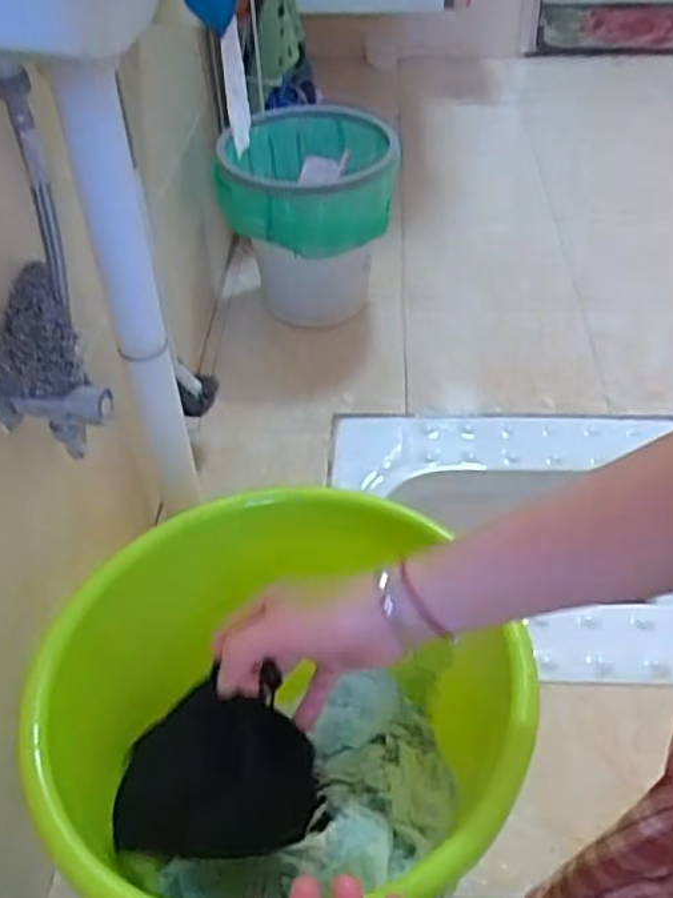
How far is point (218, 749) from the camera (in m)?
0.48
